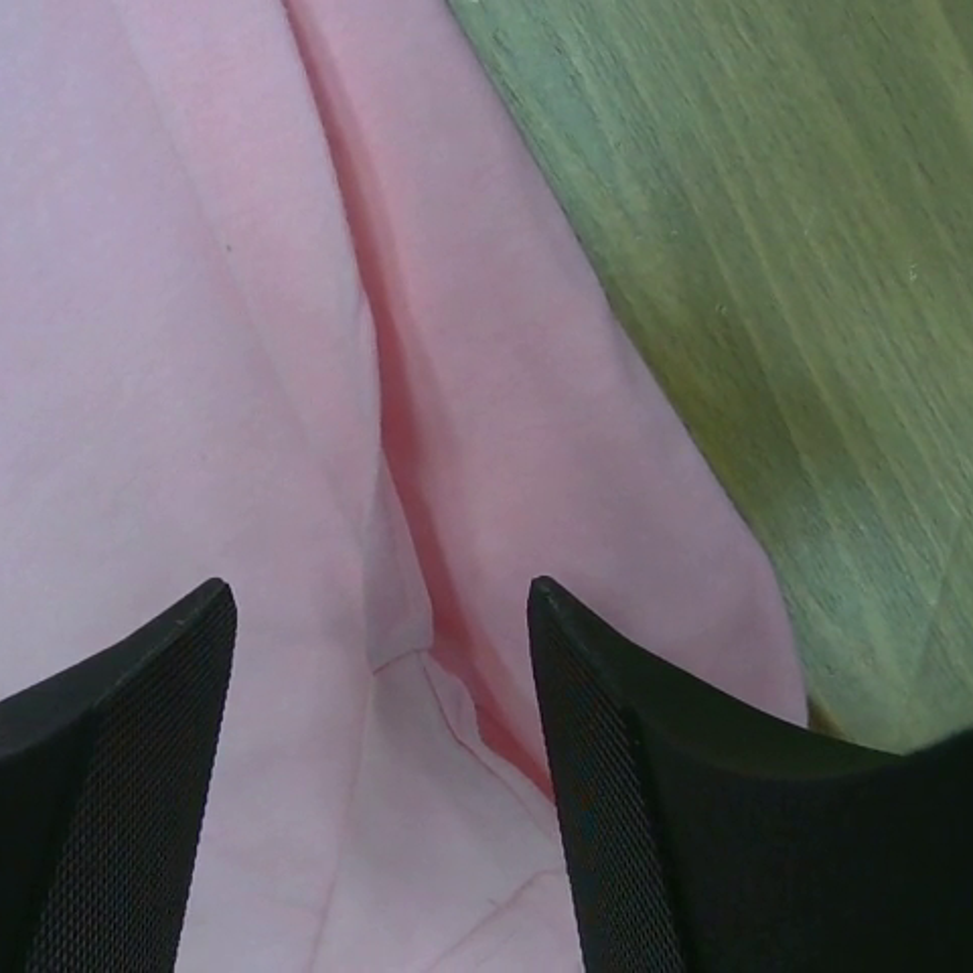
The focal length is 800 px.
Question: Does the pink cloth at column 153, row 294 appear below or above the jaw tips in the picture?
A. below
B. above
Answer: B

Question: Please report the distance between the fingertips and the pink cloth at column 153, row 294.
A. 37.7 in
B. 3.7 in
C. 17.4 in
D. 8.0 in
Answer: B

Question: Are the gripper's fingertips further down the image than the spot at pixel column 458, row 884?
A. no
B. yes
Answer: A

